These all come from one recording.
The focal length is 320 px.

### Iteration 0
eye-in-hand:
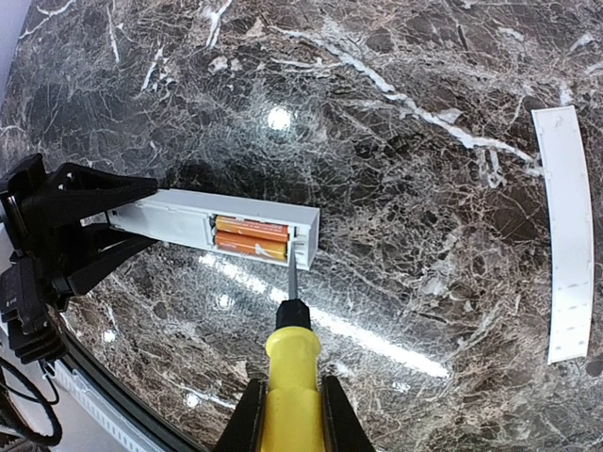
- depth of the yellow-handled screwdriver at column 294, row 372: 8.8 centimeters

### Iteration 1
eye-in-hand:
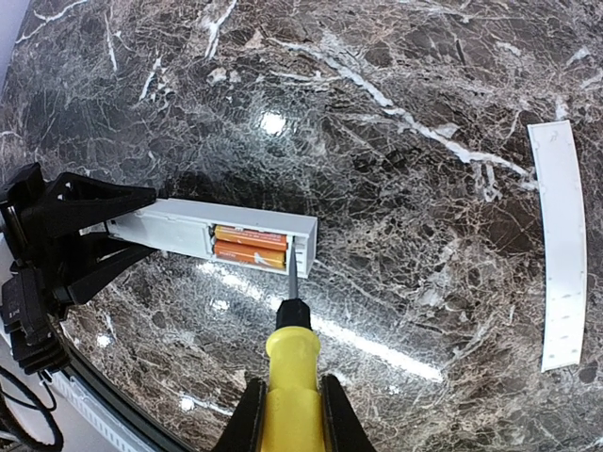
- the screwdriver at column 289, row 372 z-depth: 8.9 centimeters
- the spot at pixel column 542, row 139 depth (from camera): 13.8 centimeters
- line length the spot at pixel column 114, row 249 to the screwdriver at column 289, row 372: 17.8 centimeters

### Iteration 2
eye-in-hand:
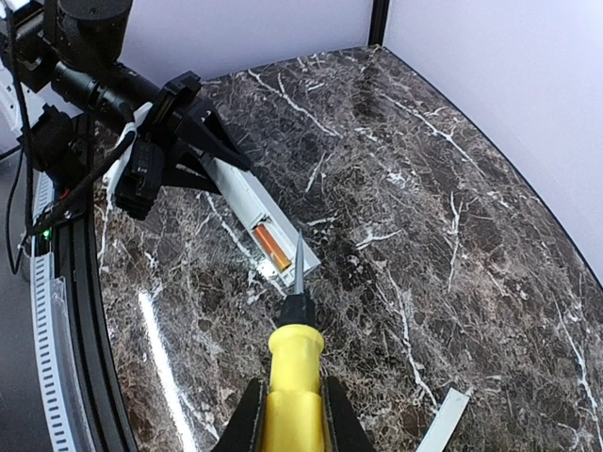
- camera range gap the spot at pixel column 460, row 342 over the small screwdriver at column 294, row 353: 25.0 centimeters

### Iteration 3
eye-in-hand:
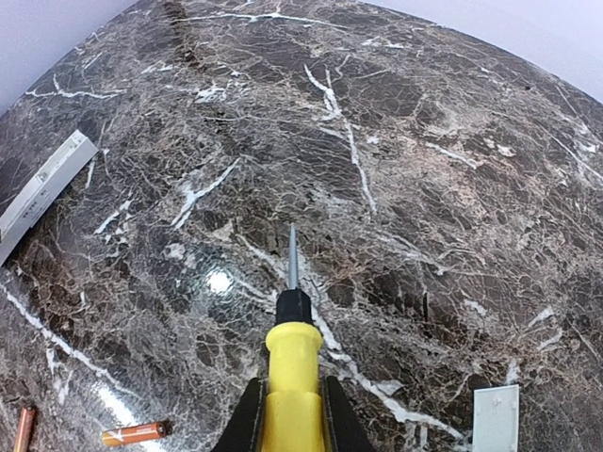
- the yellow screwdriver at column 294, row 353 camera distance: 9.2 centimeters
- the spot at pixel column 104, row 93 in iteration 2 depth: 22.2 centimeters
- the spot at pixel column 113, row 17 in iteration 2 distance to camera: 16.3 centimeters
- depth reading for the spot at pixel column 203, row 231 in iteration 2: 42.9 centimeters
